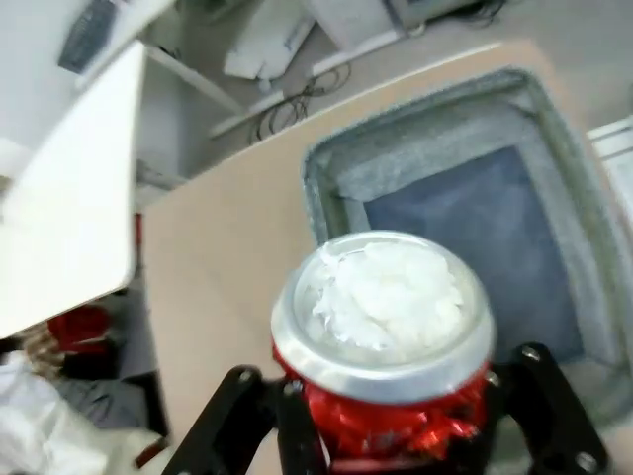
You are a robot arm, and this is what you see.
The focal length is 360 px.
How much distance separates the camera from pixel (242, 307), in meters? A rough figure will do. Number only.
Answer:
0.39
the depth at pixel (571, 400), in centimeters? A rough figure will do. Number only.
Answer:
7
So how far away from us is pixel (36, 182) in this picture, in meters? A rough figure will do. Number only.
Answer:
0.63
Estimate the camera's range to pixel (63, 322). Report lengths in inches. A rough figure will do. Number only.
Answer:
40
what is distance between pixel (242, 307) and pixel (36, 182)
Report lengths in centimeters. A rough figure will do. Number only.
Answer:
64
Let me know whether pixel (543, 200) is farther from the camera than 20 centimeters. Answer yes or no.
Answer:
yes
